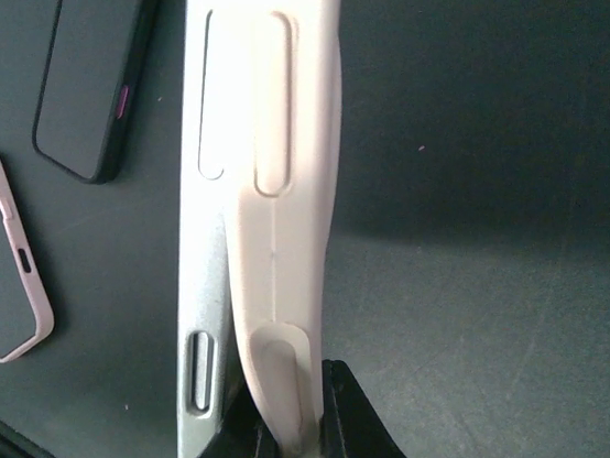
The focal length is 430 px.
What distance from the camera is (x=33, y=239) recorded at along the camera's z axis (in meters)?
0.297

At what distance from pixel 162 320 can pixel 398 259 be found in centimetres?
14.1

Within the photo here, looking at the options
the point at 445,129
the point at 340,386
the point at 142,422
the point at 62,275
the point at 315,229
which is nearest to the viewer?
the point at 315,229

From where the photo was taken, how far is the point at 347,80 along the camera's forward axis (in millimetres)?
185

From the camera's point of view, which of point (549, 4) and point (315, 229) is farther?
point (549, 4)

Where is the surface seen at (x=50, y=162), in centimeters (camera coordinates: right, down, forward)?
(-16.1, -4.2, 26.4)

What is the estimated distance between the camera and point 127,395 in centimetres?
25.9

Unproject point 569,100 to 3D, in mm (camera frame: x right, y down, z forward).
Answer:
(90, -44, 149)

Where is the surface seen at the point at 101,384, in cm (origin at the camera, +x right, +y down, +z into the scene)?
(-13.1, 10.1, 27.0)

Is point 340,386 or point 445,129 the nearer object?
point 340,386

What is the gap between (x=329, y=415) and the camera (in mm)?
69

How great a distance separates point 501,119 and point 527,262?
0.053 m

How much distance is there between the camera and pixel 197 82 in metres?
0.063

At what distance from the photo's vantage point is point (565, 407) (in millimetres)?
154

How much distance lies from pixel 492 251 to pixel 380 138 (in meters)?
0.062

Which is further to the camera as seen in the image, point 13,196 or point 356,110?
point 13,196

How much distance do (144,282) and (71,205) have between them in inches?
3.22

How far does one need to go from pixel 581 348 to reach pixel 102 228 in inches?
9.86

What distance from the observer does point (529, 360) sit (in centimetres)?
15.8

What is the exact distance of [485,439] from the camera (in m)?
0.166

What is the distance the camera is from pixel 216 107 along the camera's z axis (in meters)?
0.061

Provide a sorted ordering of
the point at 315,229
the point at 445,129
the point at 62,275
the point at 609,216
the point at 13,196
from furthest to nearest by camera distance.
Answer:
the point at 13,196 > the point at 62,275 > the point at 445,129 > the point at 609,216 > the point at 315,229
